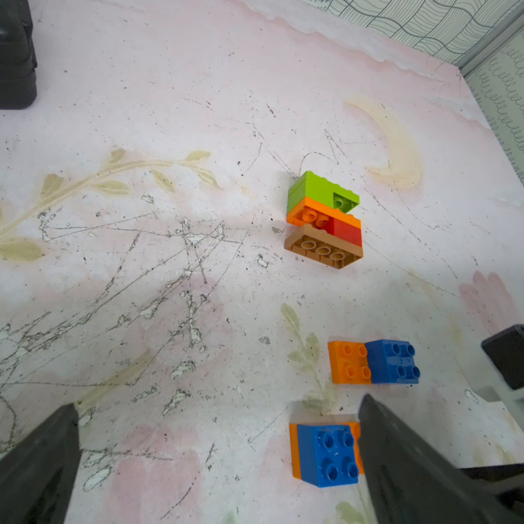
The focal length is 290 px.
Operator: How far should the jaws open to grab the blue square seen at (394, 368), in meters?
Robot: 0.037 meters
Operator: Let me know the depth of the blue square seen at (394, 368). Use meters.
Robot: 0.234 meters
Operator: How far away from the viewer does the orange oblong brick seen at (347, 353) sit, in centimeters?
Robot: 24.3 centimeters
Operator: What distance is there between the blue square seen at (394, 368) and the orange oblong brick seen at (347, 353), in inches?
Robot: 1.4 inches
